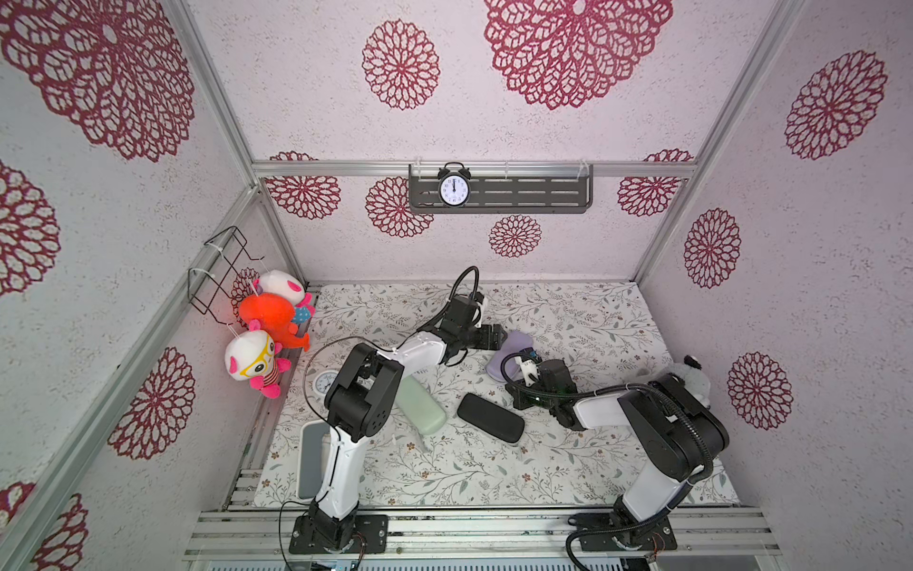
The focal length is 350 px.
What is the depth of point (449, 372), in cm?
101.3
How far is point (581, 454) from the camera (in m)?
0.871
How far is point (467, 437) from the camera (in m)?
0.894
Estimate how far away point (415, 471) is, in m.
0.844
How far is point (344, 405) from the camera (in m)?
0.562
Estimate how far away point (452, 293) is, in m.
0.804
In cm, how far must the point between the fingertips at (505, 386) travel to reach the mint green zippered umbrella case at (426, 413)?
22.9
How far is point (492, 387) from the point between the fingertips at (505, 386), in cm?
3.9
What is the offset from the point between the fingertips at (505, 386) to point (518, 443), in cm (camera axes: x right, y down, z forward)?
1.5, 11.8, -10.5
